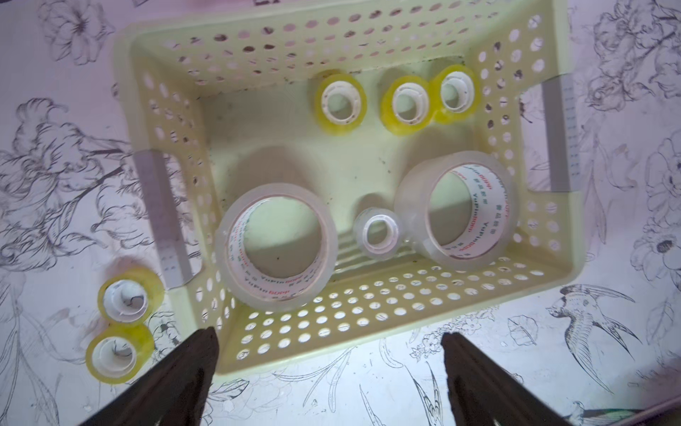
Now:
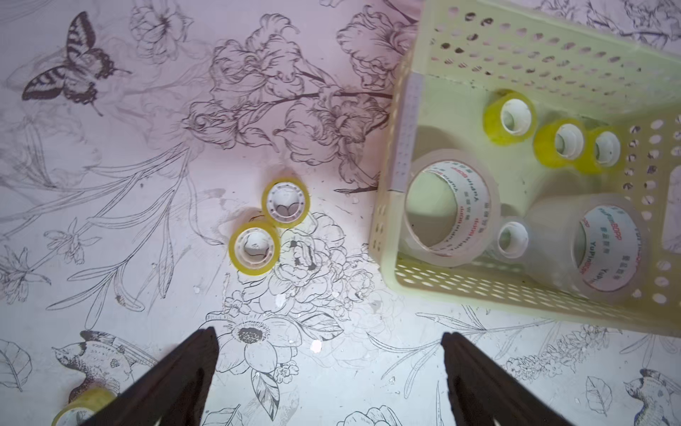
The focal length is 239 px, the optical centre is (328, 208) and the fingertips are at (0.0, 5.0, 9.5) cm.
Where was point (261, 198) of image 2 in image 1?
[99, 307]
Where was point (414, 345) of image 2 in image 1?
[324, 365]
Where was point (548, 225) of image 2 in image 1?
[413, 203]
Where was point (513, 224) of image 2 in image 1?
[377, 217]
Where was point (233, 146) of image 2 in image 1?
[55, 262]
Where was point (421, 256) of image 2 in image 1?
[267, 307]
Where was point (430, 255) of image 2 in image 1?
[278, 302]
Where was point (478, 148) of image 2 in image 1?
[318, 149]
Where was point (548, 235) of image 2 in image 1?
[413, 215]
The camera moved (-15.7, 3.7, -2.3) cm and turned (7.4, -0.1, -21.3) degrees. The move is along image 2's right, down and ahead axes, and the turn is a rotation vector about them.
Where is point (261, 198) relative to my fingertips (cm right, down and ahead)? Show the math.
In image 1: (99, 307)
Lens distortion: small
Corrected for the turn = (99, 307) rotated by (-7.4, 0.1, 21.3) degrees = (64, 248)
Shift in x = 64 - 261 = -197 px
Pixels from centre = 64 - 328 = -264 px
Depth = (focal length × move right - pixels from centre × move ahead) / shift = (239 × (-15.7) - (-264) × (-2.3)) / (-197) = (-3752.3 - 607.2) / (-197) = -4359.5 / (-197) = 22.1 cm
Right of the camera = (x - centre x) × depth / focal length = (261 - 328) × 22.1 / 239 = -6.2 cm
Down from the camera = (y - centre y) × depth / focal length = (198 - 208) × 22.1 / 239 = -0.9 cm
From the fingertips = (right, down, depth) - fingertips = (-6.2, -0.9, 22.1) - (0.0, 5.0, 9.5) = (-6.2, -5.9, 12.6) cm
Between the fingers? no
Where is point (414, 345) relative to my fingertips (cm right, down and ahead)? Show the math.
In image 1: (324, 365)
Lens distortion: small
Corrected for the turn = (324, 365) rotated by (-7.4, 0.1, 21.3) degrees = (256, 399)
Shift in x = 256 - 414 = -158 px
Pixels from centre = 256 - 328 = -72 px
Depth = (focal length × move right - pixels from centre × move ahead) / shift = (239 × (-15.7) - (-72) × (-2.3)) / (-158) = (-3752.3 - 165.6) / (-158) = -3917.9 / (-158) = 24.8 cm
Right of the camera ≈ 8.9 cm
Down from the camera ≈ 13.4 cm
From the fingertips = (right, down, depth) - fingertips = (8.9, 13.4, 24.8) - (0.0, 5.0, 9.5) = (8.9, 8.4, 15.3) cm
Between the fingers? no
